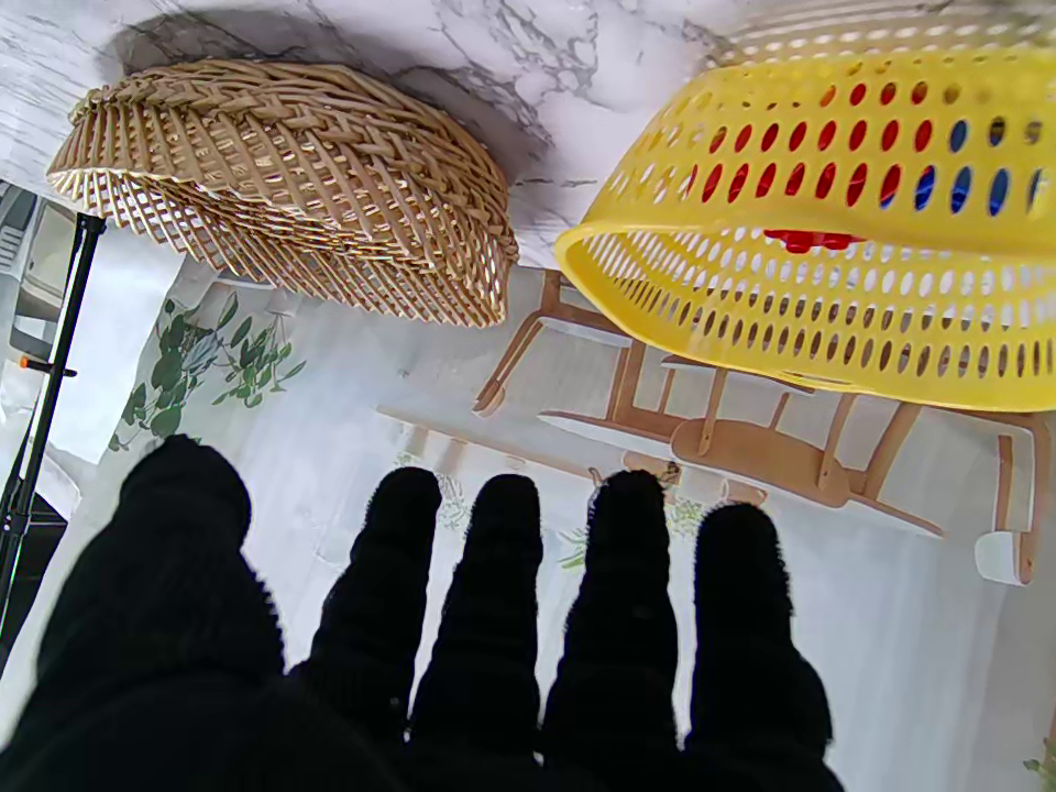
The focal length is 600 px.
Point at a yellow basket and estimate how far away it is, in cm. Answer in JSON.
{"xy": [868, 227], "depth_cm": 13.8}
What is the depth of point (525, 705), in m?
0.10
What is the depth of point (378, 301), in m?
0.47
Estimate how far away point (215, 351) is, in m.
1.02
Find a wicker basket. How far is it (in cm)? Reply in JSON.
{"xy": [276, 166], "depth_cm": 24.7}
